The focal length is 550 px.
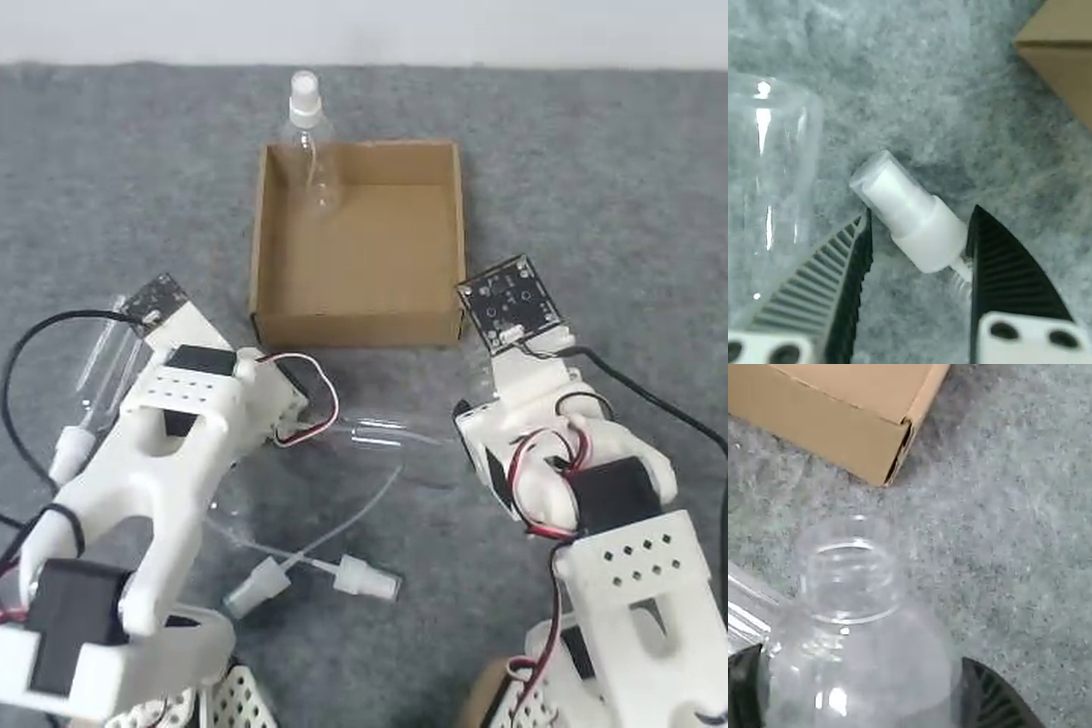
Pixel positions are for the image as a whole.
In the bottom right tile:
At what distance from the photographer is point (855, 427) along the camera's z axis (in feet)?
0.63

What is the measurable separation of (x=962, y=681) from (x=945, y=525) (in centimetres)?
12.0

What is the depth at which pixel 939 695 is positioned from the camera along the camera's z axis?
0.415ft

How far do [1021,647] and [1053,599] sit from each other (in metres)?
0.03

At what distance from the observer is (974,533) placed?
0.24 m

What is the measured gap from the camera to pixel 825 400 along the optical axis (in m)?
0.18

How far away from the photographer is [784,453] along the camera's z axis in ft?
0.76

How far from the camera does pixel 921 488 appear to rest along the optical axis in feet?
0.80

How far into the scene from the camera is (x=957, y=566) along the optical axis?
0.24m

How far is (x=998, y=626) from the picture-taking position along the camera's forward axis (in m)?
0.23

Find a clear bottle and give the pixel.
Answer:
(855,642)

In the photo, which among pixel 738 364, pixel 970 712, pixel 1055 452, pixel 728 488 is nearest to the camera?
pixel 970 712

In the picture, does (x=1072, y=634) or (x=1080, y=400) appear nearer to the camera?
(x=1072, y=634)

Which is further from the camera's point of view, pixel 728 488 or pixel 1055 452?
pixel 1055 452

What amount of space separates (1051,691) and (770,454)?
0.15 m

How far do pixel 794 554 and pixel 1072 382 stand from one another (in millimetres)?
158

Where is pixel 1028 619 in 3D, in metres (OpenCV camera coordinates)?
(0.050, 0.031, 0.236)

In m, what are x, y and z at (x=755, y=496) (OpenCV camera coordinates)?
(-0.064, -0.020, 0.224)
